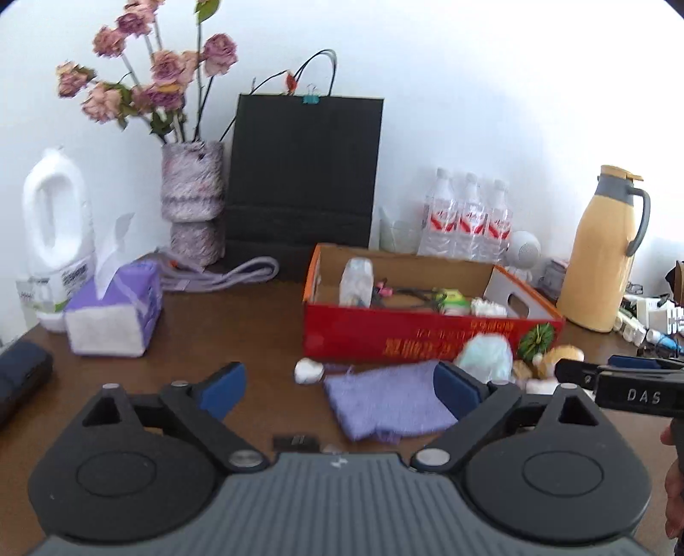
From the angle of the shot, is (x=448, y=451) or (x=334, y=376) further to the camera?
(x=334, y=376)

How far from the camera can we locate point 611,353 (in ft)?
1.29

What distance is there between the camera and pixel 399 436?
0.25 m

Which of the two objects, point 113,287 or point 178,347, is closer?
point 113,287

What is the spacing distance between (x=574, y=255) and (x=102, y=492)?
2.283ft

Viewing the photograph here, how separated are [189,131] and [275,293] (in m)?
0.40

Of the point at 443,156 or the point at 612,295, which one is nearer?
the point at 612,295

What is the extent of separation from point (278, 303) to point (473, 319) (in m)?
0.28

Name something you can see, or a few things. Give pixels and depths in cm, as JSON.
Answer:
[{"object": "purple tissue pack", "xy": [115, 312], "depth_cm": 27.6}, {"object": "pale green plastic bag", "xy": [485, 355], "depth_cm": 27.9}, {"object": "purple cloth", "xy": [384, 402], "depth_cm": 27.9}, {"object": "red cardboard box", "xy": [427, 337], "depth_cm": 33.8}]

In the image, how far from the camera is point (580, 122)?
528 millimetres

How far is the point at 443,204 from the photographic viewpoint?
57.5 centimetres

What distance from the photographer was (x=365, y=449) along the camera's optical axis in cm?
23.7

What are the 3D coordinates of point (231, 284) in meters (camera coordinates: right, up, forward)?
(-0.175, 0.004, 0.493)

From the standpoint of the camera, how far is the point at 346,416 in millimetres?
253

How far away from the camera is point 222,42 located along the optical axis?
1.211ft

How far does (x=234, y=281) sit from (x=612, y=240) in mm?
671

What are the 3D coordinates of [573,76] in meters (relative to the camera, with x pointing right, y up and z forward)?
(0.557, 0.503, 0.483)

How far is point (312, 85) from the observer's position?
1.776ft
